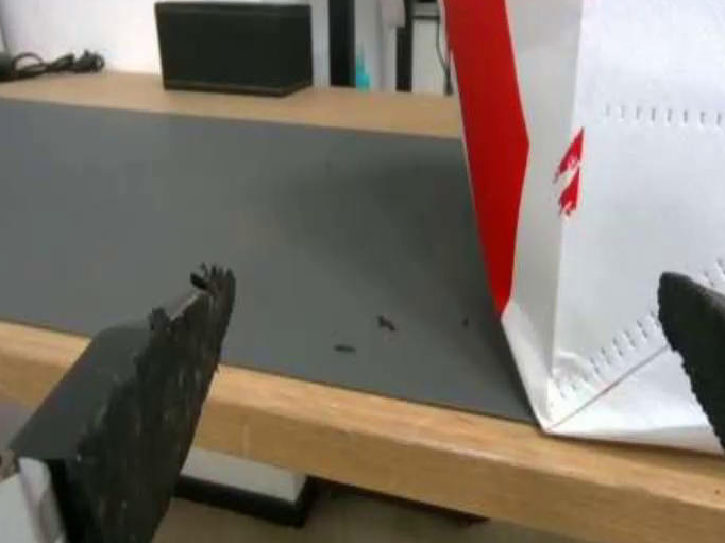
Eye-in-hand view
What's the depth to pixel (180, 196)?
About 0.444 m.
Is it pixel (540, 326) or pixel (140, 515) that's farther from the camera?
It's pixel (540, 326).
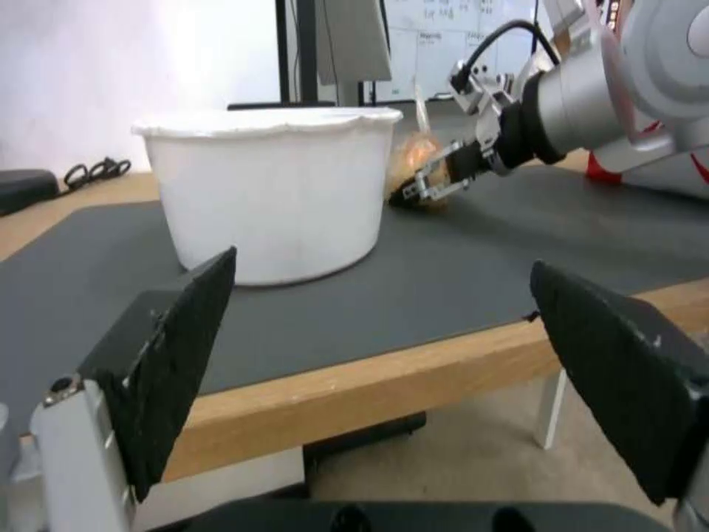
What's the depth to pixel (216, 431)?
About 0.191 m.
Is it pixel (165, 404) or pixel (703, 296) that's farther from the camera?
It's pixel (703, 296).
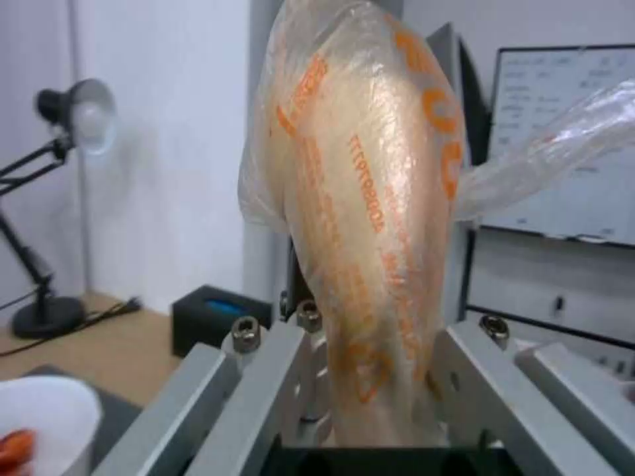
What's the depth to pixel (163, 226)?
About 0.832 m.
